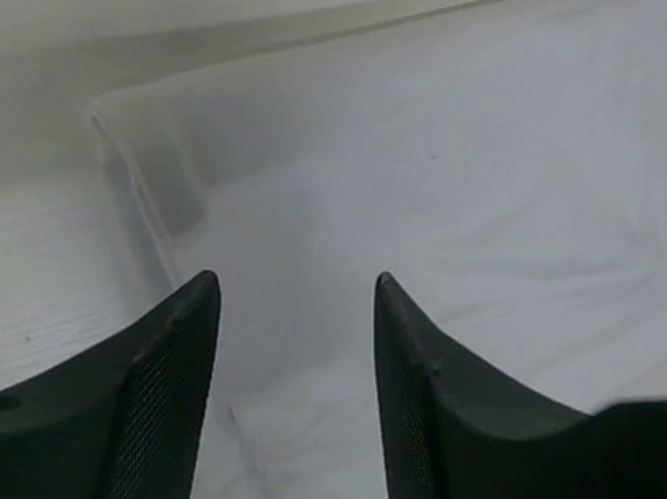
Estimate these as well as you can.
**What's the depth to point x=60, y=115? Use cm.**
around 16.7 centimeters

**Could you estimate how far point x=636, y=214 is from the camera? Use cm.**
around 29.3 centimeters

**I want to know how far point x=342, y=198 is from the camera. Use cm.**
around 21.7 centimeters

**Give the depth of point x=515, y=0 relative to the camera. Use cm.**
around 22.3 centimeters

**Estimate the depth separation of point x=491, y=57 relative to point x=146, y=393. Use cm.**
around 13.8 centimeters

